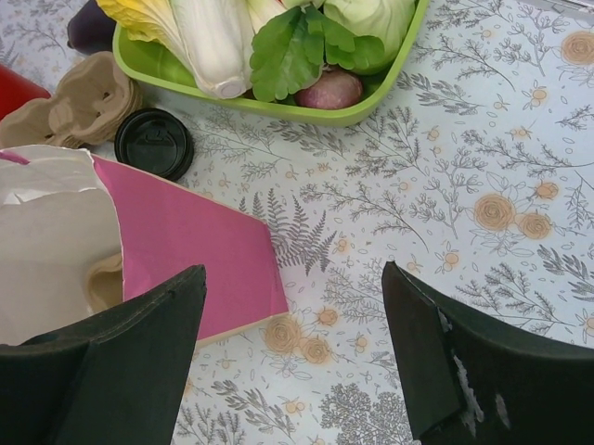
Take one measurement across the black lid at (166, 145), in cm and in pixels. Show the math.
Physical span ≈ 9.9 cm
Edges: (119, 128), (193, 155)
Span in the image = √((193 − 119)² + (155 − 128)²) = 79 px
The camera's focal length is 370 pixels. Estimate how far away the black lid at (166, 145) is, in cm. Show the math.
Distance from the camera = focal length × physical span / span in the image = 370 × 9.9 / 79 = 46.4 cm
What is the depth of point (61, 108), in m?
0.469
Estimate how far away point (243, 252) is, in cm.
33.5
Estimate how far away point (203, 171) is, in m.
0.475
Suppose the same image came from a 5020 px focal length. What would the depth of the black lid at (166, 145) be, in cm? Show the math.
Distance from the camera = focal length × physical span / span in the image = 5020 × 9.9 / 79 = 629.1 cm
